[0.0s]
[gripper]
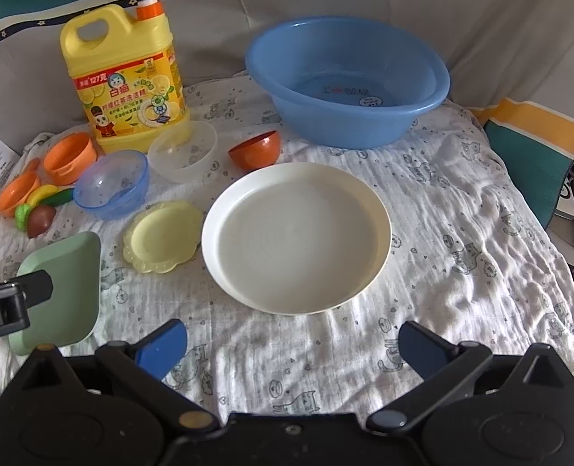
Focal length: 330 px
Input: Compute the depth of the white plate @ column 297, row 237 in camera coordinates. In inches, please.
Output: I'd estimate 13.3 inches.
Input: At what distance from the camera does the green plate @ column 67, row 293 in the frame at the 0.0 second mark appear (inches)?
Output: Roughly 12.0 inches from the viewpoint.
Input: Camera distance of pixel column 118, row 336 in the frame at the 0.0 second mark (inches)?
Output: 10.9 inches from the camera.
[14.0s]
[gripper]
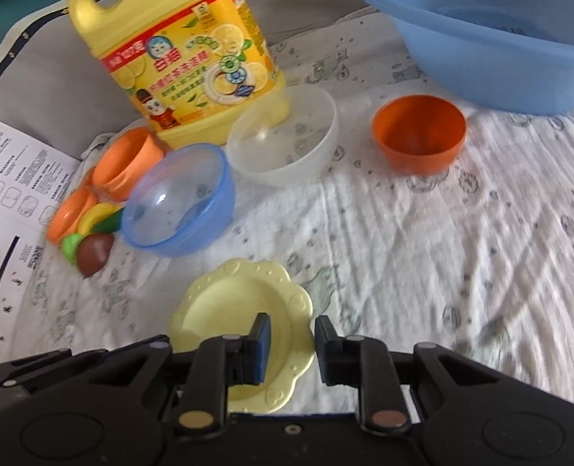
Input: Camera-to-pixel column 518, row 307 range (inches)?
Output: That's 5.8 inches.
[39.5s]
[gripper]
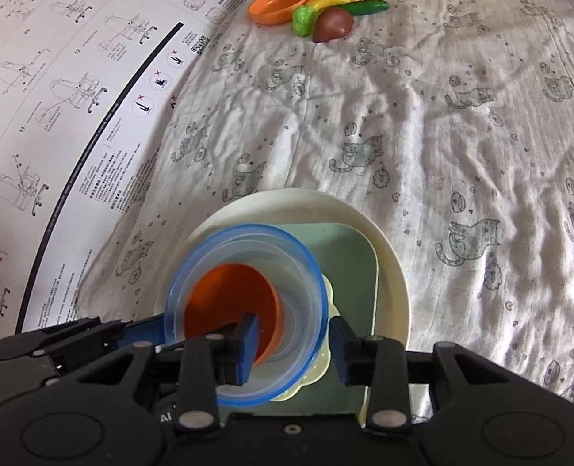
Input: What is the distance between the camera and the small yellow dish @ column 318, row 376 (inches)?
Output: It's roughly 7.1 inches from the lens.
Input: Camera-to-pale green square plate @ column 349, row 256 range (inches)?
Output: About 8.0 inches.
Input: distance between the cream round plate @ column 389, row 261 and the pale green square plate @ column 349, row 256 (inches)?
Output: Around 1.1 inches.
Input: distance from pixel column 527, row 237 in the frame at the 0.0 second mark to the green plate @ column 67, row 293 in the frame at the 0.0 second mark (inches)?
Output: Close to 21.3 inches.
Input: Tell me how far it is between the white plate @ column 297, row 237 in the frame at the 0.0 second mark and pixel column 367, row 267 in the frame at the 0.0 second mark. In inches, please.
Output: Around 3.1 inches, point to point.
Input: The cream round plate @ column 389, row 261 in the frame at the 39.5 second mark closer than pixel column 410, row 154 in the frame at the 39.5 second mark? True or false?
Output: true
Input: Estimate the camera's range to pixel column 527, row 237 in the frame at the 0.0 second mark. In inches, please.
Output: The depth is 12.6 inches.
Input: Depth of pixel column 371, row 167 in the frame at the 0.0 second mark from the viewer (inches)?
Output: Somewhere near 15.5 inches.
